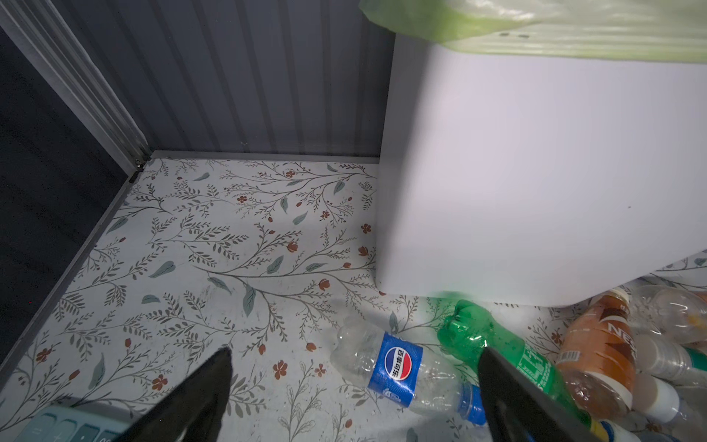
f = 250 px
Reading this image like a line of Arabic text, which would you reach first, the green label located at (534,365) or the blue label located at (394,378)? Answer in JSON. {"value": "the green label"}
Using clock directions with 12 straight ahead, is the green bottle located at (470,330) nearer 3 o'clock or 9 o'clock for someone behind the camera facing the same way? Answer in JSON. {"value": "3 o'clock"}
Does moving the green label located at (534,365) to the image centre require decreasing its x-coordinate? Answer in JSON. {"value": "yes"}
